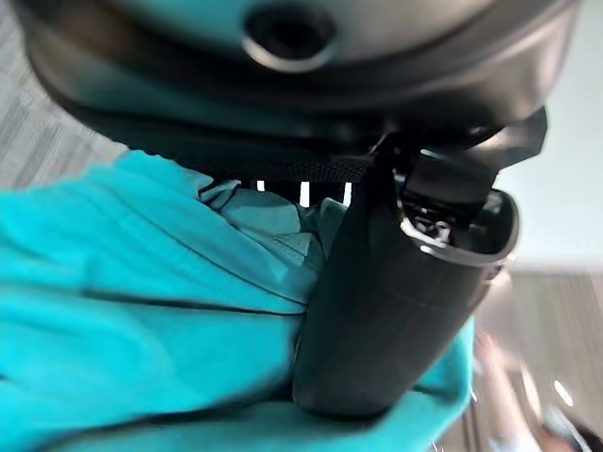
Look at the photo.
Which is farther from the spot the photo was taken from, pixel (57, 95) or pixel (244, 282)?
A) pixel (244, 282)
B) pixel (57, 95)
A)

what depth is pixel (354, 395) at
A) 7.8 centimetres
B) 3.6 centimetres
A)

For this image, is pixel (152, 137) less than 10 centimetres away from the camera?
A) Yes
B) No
A)

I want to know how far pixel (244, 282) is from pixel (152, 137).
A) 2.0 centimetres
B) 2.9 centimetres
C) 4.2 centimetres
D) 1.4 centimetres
C)

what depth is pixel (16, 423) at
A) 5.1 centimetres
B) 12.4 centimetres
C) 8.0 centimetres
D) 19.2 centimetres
C)

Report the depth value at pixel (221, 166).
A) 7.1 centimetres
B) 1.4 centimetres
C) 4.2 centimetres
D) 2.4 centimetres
A)

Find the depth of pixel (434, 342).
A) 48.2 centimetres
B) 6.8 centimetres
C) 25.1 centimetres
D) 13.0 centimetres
B)

